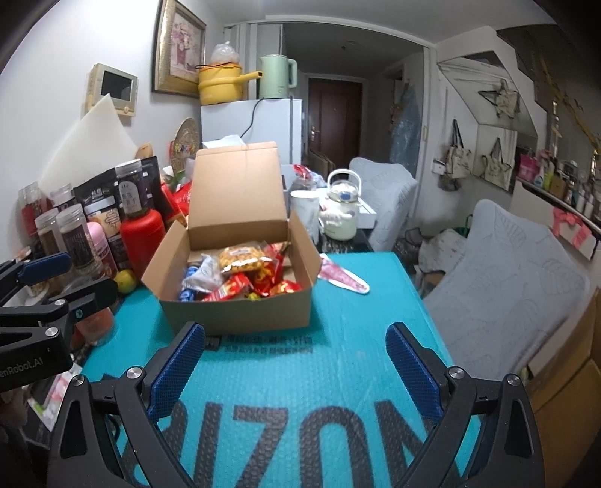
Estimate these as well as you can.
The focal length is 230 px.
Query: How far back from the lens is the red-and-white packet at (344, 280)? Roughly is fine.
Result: I'd say 47 centimetres.
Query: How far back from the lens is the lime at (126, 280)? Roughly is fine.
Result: I'd say 41 centimetres.
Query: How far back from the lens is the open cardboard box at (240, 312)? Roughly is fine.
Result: I'd say 32 centimetres.
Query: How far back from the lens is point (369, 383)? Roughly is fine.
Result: I'd say 28 centimetres.
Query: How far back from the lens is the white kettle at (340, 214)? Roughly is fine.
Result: I'd say 59 centimetres.
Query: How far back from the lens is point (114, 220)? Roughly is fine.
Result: I'd say 41 centimetres.
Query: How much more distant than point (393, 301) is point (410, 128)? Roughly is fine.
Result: Depth difference is 130 centimetres.
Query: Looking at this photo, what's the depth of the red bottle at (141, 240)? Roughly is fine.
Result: Its depth is about 39 centimetres.
